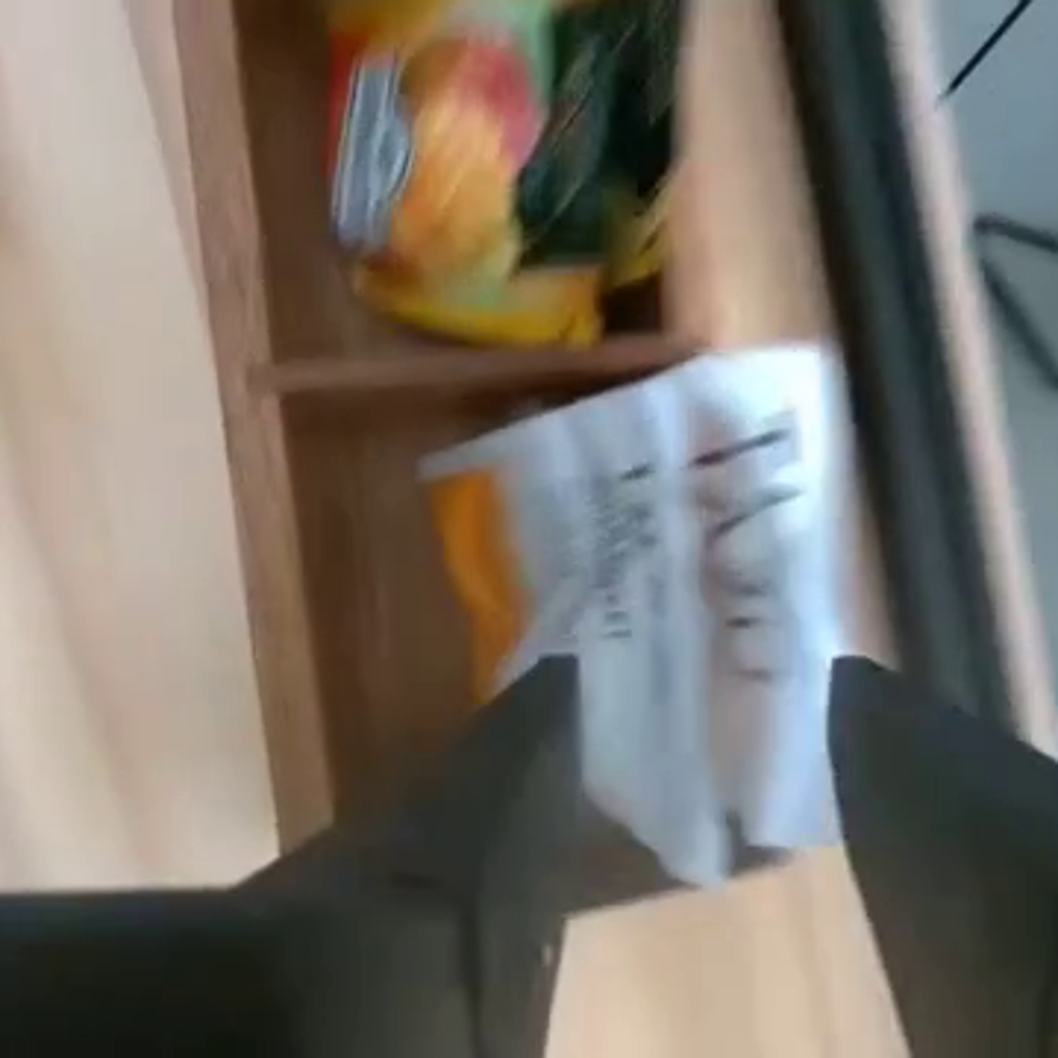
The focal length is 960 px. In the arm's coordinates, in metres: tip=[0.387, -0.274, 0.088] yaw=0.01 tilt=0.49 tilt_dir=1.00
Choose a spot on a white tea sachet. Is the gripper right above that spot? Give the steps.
White tea sachet: at (677, 559)
Spot straight below the gripper: (658, 677)
Offset right in the picture: about 0.002 m
Offset up in the picture: about 0.016 m
Picture right, in the arm's axes = (cos(yaw), sin(yaw)) = (cos(0.01), sin(0.01)) = (1.000, 0.010)
Picture up, in the arm's axes = (-sin(yaw), cos(yaw)) = (-0.010, 1.000)
Move = offset right * picture right + offset up * picture up = 0.002 * (1.000, 0.010) + 0.016 * (-0.010, 1.000) = (0.002, 0.016) m
Goal = tip + move = (0.387, -0.274) + (0.002, 0.016) = (0.389, -0.258) m
Distance to move = sqrt(0.002^2 + 0.016^2) = 0.016 m
Lined up (within 0.02 m)? 0.016 < 0.02, so yes
